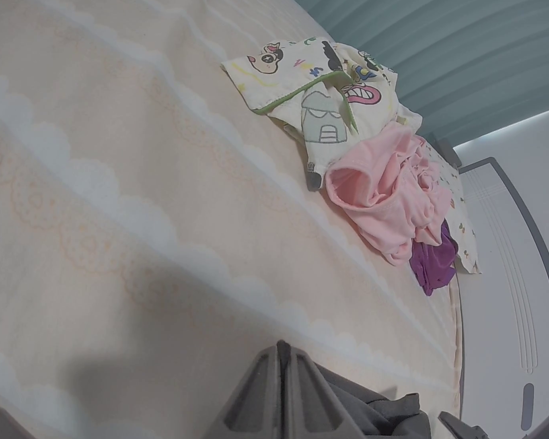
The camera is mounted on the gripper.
Guess how far the spot at (x=389, y=237) is from the lens. Answer in a sentence. Answer: The spot at (x=389, y=237) appears at a camera distance of 0.187 meters.
What is the depth value of the spot at (x=199, y=172)? Answer in a sentence. Answer: The spot at (x=199, y=172) sits 0.099 meters from the camera.
How far does the spot at (x=333, y=317) lie from the point of view of this shot? Answer in a sentence. Answer: The camera sees the spot at (x=333, y=317) at a depth of 0.126 meters.
How far is the spot at (x=449, y=219) from me, looking through this camera? Answer in a sentence. Answer: The spot at (x=449, y=219) sits 0.576 meters from the camera.
What's the range from the camera to the spot at (x=289, y=192)? Answer in a sentence. Answer: The camera sees the spot at (x=289, y=192) at a depth of 0.139 meters.
What is the distance between the camera and the spot at (x=248, y=136)? Answer in a sentence. Answer: From the viewpoint of this photo, the spot at (x=248, y=136) is 0.132 meters away.
How far would I have to move to get from the spot at (x=449, y=219) to the spot at (x=325, y=88) in a straight line? Answer in a sentence. Answer: Measured in 3D, the distance from the spot at (x=449, y=219) to the spot at (x=325, y=88) is 0.704 meters.
